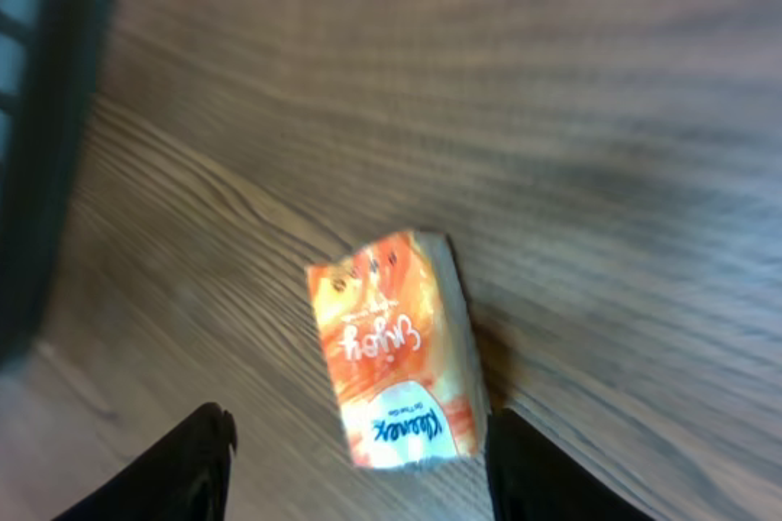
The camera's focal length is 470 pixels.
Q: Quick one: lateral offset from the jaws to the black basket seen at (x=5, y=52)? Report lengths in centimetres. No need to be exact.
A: Left by 19 centimetres.
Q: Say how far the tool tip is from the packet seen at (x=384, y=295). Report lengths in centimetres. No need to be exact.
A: 7 centimetres.
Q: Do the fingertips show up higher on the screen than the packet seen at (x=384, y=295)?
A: No.
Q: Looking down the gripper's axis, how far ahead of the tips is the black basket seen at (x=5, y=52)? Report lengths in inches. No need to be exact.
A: 7 inches.
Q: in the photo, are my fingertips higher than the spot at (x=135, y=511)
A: Yes.
